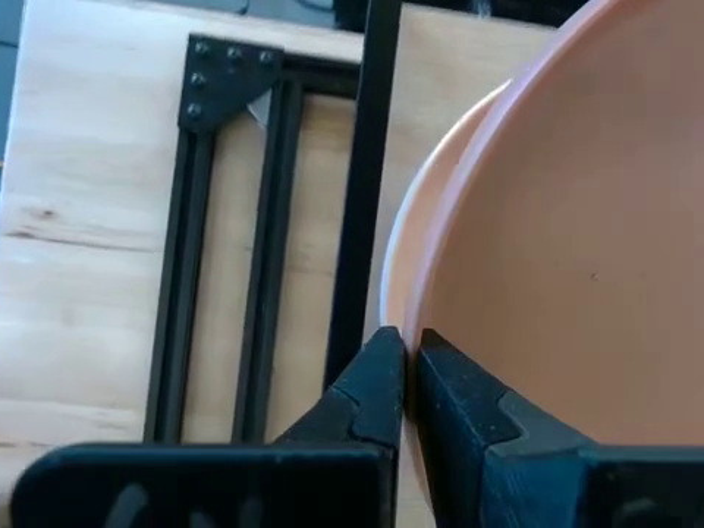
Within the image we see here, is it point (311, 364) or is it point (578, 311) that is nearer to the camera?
point (578, 311)

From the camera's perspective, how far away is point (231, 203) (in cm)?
32.8

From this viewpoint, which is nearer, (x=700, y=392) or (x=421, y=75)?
(x=700, y=392)

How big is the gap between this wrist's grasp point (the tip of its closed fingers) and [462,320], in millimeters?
17

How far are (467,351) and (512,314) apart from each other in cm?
1.5

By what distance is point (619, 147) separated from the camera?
11.6 cm

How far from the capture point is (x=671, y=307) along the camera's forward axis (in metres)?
0.131

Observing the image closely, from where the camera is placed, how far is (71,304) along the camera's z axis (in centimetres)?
31.8

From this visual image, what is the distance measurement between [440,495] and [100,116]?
0.333 metres

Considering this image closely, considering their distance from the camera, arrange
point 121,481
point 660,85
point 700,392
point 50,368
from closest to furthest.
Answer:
point 121,481, point 660,85, point 700,392, point 50,368

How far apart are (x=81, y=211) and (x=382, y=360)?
0.303 metres

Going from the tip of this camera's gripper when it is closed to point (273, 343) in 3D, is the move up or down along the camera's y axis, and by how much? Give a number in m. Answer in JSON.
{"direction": "down", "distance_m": 0.034}

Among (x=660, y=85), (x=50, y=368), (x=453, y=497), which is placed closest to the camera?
(x=453, y=497)

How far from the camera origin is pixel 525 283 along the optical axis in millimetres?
120

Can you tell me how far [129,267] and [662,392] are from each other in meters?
0.305

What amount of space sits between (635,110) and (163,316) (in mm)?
288

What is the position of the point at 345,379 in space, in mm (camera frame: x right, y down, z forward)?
(-1, 19, 77)

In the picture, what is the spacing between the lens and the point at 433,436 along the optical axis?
0.083 meters

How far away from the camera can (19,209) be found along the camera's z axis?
0.318m

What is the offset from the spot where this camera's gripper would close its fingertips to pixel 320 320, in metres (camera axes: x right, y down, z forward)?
(-0.035, 0.019, 0.222)

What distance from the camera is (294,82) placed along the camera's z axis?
12.79 inches

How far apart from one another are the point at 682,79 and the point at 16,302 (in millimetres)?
370

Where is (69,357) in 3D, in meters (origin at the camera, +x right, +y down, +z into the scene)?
(-0.186, 0.062, 0.317)

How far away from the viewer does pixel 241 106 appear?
0.321 metres

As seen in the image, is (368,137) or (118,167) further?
(118,167)

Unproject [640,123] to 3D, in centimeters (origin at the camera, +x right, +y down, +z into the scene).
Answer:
(7.2, -3.5, 11.6)

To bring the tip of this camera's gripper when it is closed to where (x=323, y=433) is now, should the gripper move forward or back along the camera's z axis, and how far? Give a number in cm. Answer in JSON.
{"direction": "back", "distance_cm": 4.8}
